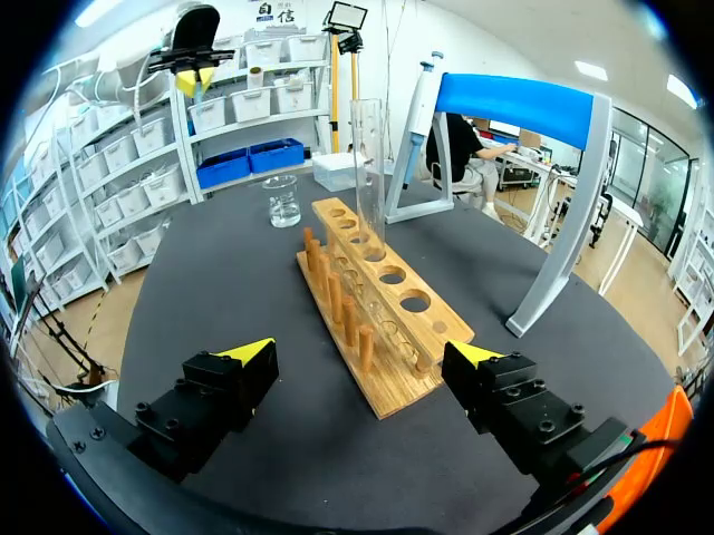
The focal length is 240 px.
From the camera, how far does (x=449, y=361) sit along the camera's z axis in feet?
0.329

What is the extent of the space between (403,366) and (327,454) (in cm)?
10.2

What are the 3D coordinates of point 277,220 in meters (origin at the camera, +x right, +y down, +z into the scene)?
(-0.154, -0.073, 0.407)

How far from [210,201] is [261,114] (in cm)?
116.6

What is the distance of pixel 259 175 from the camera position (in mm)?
1576

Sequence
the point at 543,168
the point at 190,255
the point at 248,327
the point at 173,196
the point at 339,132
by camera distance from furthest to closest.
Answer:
the point at 339,132, the point at 173,196, the point at 543,168, the point at 190,255, the point at 248,327

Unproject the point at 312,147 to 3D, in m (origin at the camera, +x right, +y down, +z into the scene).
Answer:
(-0.493, -1.139, 2.159)

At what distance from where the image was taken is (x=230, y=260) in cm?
34.1

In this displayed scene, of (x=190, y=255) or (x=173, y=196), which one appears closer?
(x=190, y=255)

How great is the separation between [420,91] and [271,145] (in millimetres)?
2043

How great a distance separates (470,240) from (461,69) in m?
3.365

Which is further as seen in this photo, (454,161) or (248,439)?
(454,161)

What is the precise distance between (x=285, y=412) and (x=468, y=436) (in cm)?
15.7

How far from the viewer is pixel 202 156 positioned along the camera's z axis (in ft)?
5.553

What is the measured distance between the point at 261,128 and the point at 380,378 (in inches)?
92.58

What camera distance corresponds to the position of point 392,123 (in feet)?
7.614

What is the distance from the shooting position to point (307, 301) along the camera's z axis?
0.273 m

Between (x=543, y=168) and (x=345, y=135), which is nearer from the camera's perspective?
(x=543, y=168)

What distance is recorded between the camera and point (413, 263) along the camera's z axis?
32.5 centimetres

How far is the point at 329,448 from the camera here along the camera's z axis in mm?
141

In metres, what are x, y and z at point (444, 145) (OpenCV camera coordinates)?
(0.150, -0.208, 0.373)

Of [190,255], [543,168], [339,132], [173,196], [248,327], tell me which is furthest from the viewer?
[339,132]

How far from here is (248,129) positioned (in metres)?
1.790
